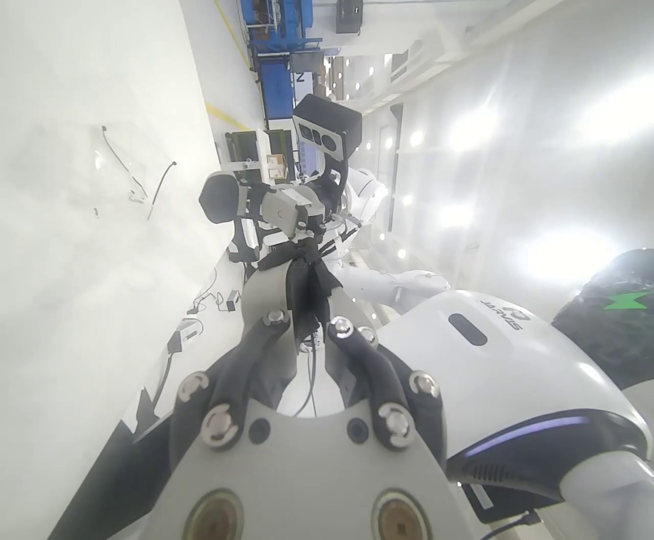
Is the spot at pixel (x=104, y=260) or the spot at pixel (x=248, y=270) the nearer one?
the spot at pixel (x=104, y=260)
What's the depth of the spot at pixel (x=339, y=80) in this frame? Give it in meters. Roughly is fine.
5.5 m
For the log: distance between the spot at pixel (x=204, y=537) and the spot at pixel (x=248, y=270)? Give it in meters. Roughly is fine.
3.2 m
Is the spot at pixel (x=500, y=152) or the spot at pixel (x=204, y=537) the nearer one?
the spot at pixel (x=204, y=537)
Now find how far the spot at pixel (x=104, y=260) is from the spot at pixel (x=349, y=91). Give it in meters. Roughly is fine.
7.0 m
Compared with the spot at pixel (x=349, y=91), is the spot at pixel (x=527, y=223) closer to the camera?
yes
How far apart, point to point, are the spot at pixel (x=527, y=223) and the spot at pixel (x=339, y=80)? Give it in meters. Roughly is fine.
5.1 m
